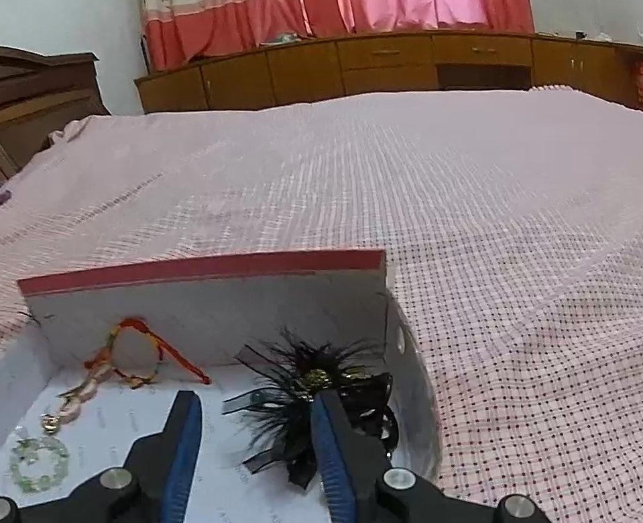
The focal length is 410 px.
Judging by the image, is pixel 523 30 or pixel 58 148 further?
pixel 523 30

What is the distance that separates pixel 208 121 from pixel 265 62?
1102 mm

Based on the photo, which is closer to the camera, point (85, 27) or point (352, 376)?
point (352, 376)

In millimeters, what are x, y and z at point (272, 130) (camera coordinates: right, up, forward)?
(-105, 301, 910)

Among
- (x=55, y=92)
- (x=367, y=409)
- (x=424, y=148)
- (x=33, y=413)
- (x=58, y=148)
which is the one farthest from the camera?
(x=55, y=92)

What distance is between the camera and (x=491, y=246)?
0.362 m

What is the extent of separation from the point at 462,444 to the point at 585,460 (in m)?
0.074

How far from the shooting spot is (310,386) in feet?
0.658

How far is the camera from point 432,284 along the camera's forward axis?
329mm

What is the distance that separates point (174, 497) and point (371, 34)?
2.244 meters

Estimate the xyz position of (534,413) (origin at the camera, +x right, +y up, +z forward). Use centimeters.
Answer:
(12.7, -8.3, 20.5)

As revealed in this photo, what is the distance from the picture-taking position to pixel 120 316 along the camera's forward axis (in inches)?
10.30

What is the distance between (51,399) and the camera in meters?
0.252

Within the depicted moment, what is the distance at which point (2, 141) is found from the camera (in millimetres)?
926

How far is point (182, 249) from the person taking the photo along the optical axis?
1.479 feet

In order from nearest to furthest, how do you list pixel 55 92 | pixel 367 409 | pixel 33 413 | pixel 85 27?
pixel 367 409 → pixel 33 413 → pixel 55 92 → pixel 85 27

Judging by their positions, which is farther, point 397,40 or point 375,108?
point 397,40

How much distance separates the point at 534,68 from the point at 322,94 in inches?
47.55

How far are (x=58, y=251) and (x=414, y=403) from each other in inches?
21.20

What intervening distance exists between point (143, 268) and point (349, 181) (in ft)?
1.200

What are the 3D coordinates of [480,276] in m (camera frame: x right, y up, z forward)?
(0.133, -0.010, 0.325)

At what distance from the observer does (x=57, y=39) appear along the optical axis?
133.9 centimetres

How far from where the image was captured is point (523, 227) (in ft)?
1.258
